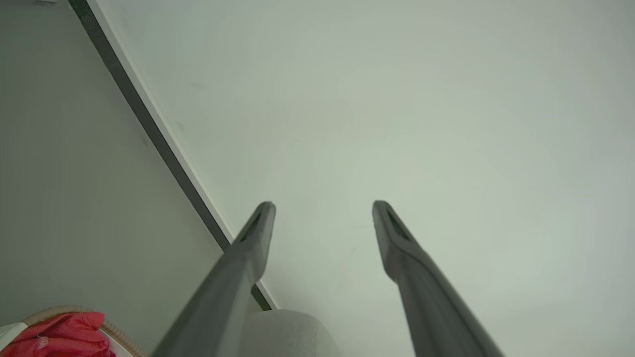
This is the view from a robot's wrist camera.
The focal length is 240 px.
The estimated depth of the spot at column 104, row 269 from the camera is 18.3 in.
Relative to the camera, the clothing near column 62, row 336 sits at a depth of 10.6 in.
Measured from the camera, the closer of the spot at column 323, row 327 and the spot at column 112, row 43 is the spot at column 112, row 43.
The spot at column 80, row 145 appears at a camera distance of 18.6 in.
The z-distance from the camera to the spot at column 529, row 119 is 22.7 in.
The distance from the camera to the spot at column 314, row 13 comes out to 19.7 in.
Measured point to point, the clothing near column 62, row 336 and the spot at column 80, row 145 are 15.1 in apart.
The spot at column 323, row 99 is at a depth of 23.0 in.
